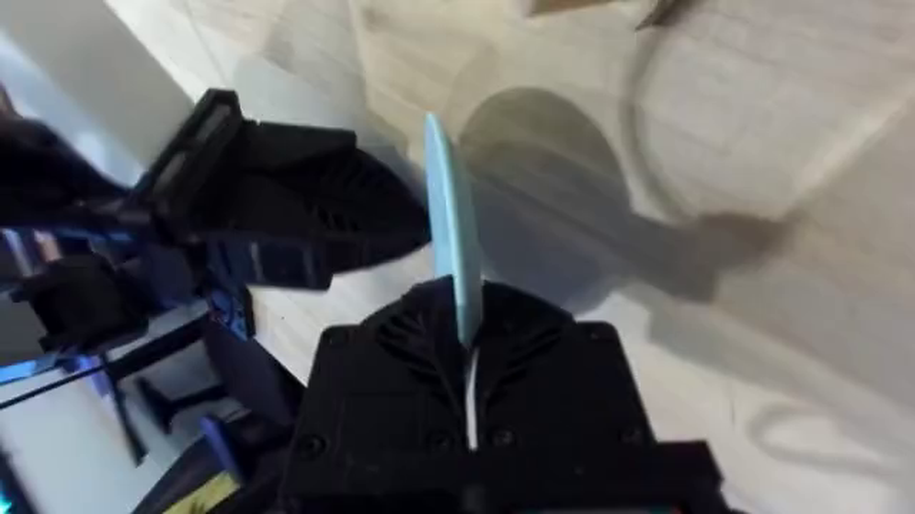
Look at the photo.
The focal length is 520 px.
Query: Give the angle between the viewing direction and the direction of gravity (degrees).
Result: 49 deg
